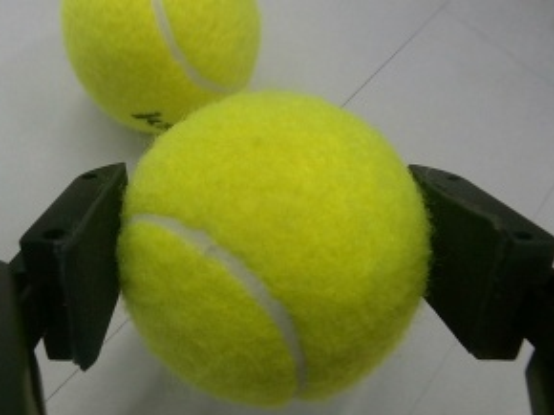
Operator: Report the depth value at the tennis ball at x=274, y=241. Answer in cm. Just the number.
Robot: 7.5
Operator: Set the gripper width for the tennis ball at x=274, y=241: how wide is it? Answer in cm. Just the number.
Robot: 6.7
